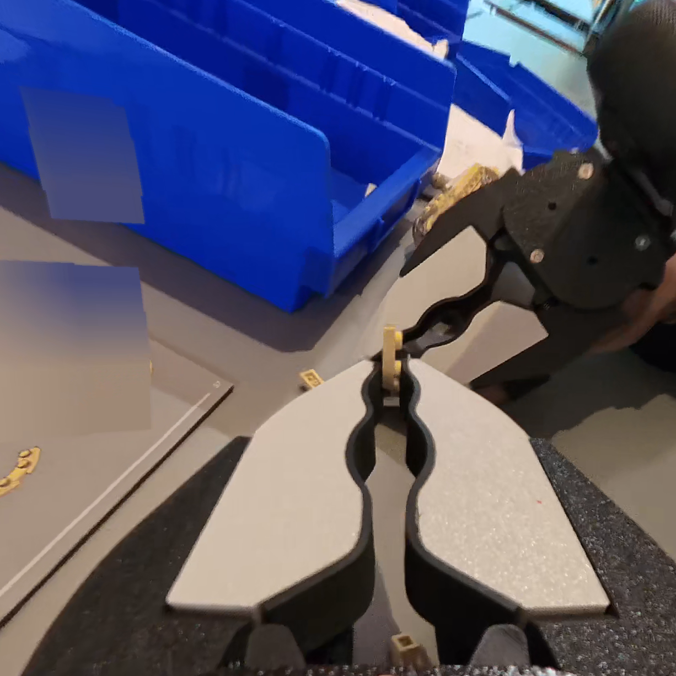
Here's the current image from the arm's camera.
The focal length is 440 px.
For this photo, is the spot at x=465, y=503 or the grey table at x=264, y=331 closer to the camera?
spot at x=465, y=503
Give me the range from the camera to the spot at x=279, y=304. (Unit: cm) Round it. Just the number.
26
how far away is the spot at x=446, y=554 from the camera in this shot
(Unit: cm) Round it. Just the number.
6
